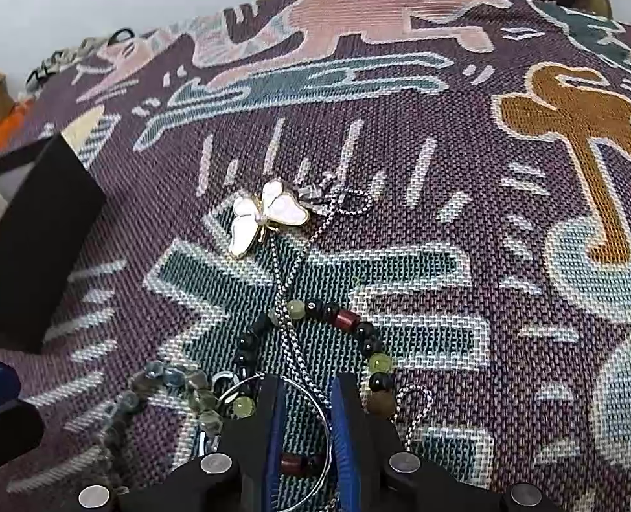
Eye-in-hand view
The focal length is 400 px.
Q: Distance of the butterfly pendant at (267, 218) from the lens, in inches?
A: 7.1 inches.
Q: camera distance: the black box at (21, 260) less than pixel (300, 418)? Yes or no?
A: No.
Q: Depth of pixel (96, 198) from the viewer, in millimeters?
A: 227 millimeters.
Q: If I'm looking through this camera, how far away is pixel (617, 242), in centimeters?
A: 14.9 centimeters.
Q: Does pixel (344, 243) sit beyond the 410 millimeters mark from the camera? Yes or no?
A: No.
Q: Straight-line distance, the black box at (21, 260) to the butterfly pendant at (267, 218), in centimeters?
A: 13.3 centimeters.
